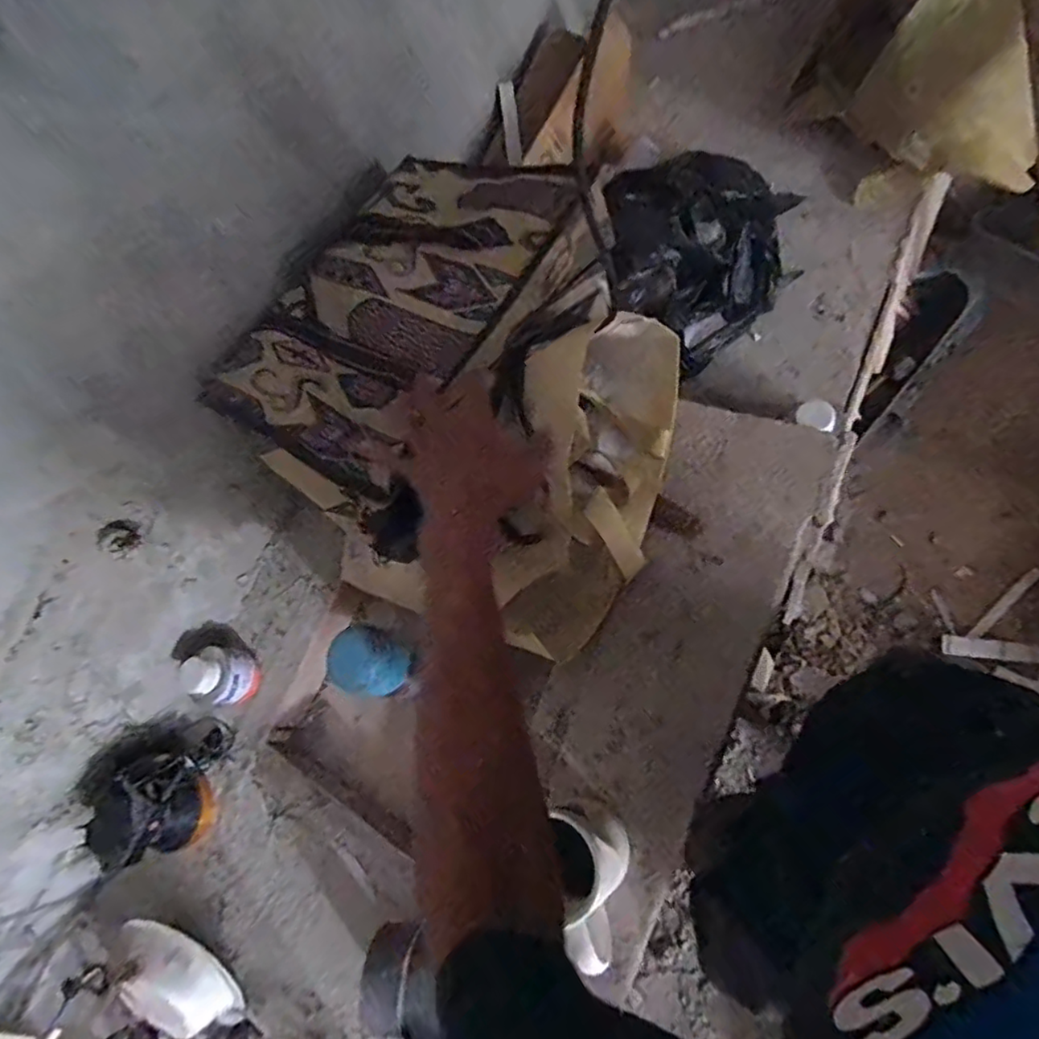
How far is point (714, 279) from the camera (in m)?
0.701
